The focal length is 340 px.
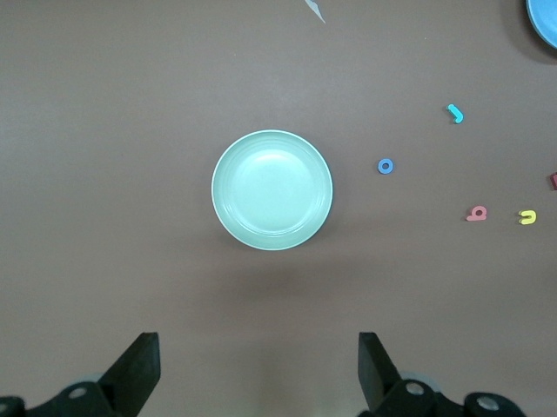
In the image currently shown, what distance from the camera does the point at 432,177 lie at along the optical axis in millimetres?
564

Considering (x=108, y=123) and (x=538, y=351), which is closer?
(x=108, y=123)

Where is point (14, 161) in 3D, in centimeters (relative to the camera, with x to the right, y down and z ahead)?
(-46.0, -8.8, 57.6)

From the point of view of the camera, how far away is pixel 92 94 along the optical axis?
554 millimetres

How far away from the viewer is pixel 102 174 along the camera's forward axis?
22.71 inches

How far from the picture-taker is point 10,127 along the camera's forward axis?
0.57 m

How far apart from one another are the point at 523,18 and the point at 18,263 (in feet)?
3.10

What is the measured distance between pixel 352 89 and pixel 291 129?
0.386 ft

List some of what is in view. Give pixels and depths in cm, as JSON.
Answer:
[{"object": "green plate", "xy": [271, 190], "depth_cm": 57.2}]

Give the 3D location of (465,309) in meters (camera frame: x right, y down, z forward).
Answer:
(0.331, 0.176, 0.603)

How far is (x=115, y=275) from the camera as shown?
23.95 inches

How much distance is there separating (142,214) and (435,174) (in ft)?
1.66

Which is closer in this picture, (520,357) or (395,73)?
(395,73)

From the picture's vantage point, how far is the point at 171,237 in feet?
1.95

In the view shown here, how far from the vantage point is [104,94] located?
21.78 inches

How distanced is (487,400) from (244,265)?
519 millimetres

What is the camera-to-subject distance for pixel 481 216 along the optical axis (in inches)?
22.47
